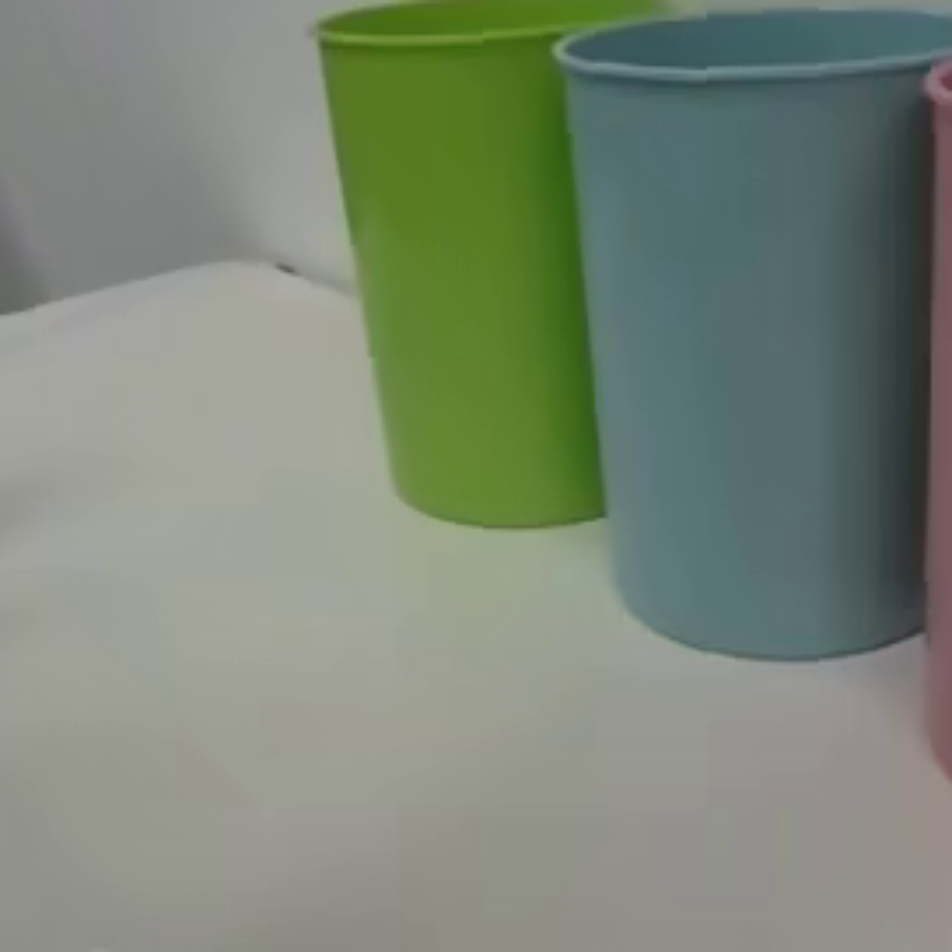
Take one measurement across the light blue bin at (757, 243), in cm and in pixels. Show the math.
Actual span ≈ 26.7 cm
Edges: (775, 12), (775, 656)
Span in pixels = 656 − 12 = 644 px
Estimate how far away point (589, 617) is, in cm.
57.9
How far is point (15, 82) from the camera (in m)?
1.381
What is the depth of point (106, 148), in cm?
126.2
